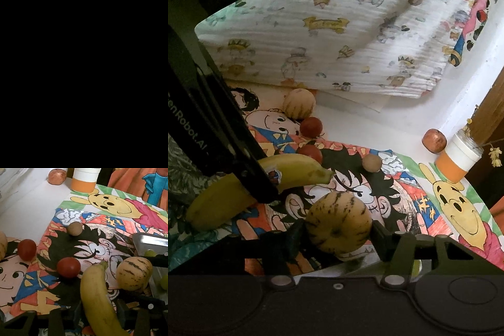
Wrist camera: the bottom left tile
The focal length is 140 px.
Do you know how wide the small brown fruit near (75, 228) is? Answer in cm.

3.0 cm.

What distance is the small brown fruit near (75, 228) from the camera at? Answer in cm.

25.4 cm.

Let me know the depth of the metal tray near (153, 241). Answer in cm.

31.8 cm.

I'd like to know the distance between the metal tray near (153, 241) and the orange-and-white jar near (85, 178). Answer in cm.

28.1 cm.

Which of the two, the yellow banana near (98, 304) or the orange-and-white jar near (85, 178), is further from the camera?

The orange-and-white jar.

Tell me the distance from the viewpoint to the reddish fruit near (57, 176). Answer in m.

0.393 m.

